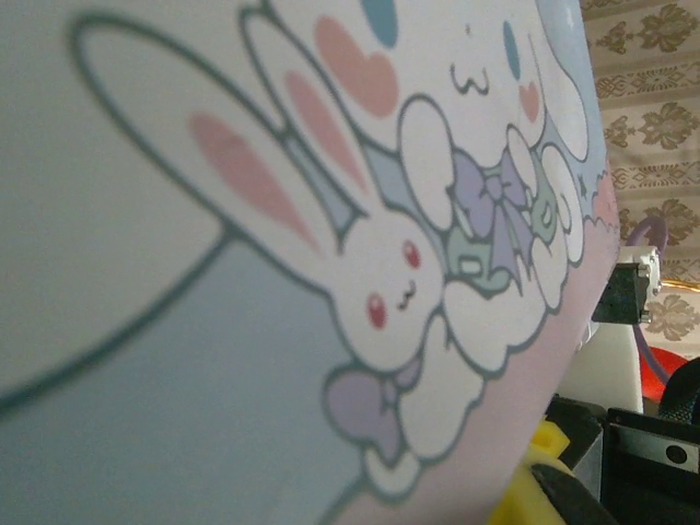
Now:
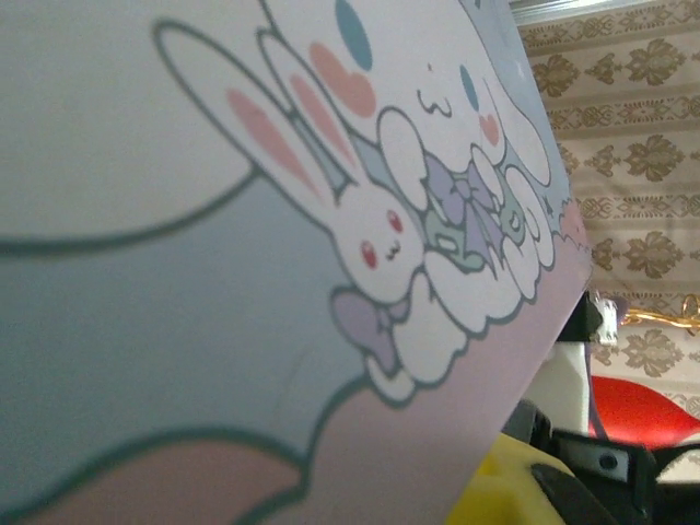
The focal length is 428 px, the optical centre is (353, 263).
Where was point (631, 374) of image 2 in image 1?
[652, 339]
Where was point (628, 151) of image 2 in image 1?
[642, 120]
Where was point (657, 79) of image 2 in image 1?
[671, 45]
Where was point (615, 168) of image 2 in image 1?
[629, 139]
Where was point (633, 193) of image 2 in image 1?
[649, 162]
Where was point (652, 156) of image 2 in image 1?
[666, 124]
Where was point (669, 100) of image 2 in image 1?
[683, 66]
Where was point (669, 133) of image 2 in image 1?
[684, 100]
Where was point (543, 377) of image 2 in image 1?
[584, 351]
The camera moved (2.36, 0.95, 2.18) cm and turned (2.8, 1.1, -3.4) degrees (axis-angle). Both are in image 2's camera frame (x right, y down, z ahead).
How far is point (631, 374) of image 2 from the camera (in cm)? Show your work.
Same point in image 1: (652, 339)
Lens distortion: small
Corrected for the turn = (652, 339) rotated by (-2.8, -1.1, 3.4) degrees = (637, 377)
Shift in x = 637 - 631 = 6 px, too small to triangulate
Depth by eye ≈ 61.2 cm
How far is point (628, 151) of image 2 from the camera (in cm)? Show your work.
Same point in image 1: (642, 120)
Lens distortion: small
Corrected for the turn = (642, 120) rotated by (-2.8, -1.1, 3.4) degrees = (633, 161)
Shift in y = 161 - 151 = 10 px
Pixels from centre = 161 - 263 = -102 px
Depth = (focal length × move down - pixels from centre × move ahead) / shift = (428 × 0.95 - (-102) × 2.18) / 10 = (406.6 - (-222.36)) / 10 = 628.96 / 10 = 62.9 cm
